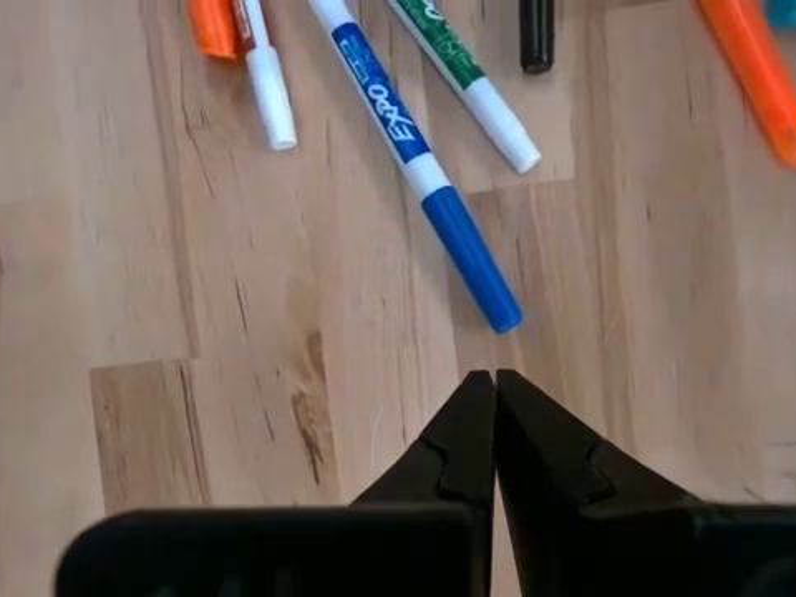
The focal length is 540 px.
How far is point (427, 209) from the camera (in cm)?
16.4
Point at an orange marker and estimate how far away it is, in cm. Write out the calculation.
Pixel: (213, 43)
Edge pixels: (194, 33), (235, 24)
Size in pixels = sqrt((235 - 194)^2 + (33 - 24)^2) = 42 px
Physical size ≈ 1.3 cm
Depth = focal length * physical size / size in pixels = 540 * 1.3 / 42 = 16.7 cm
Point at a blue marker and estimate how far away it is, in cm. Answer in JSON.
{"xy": [420, 166], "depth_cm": 16.2}
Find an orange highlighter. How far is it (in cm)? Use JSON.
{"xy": [758, 82], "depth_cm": 15.3}
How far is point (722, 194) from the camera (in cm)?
16.0
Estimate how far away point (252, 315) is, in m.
0.181
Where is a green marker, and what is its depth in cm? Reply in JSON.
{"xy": [490, 110], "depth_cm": 16.2}
